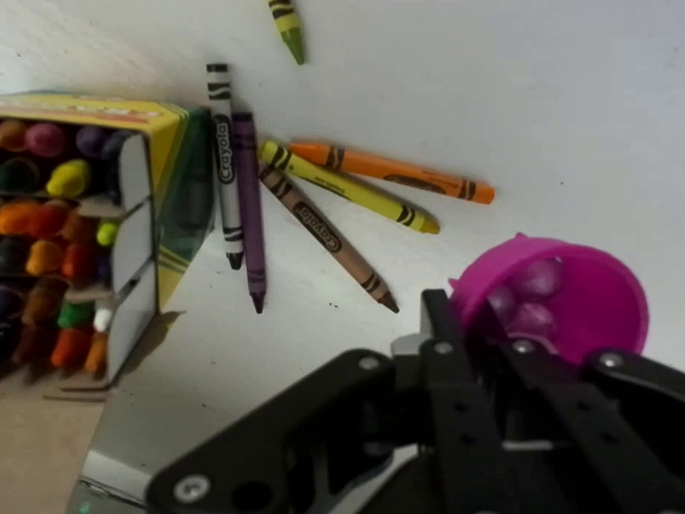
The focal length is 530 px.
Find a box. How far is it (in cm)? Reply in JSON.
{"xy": [180, 186], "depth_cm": 17.9}
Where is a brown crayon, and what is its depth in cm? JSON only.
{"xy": [327, 233], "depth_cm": 24.1}
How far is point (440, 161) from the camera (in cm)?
23.8
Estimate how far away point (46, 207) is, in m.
0.139
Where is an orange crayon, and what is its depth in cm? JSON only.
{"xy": [400, 172], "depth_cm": 23.1}
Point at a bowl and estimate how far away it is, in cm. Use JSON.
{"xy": [607, 303], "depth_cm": 16.5}
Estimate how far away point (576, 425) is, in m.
0.092
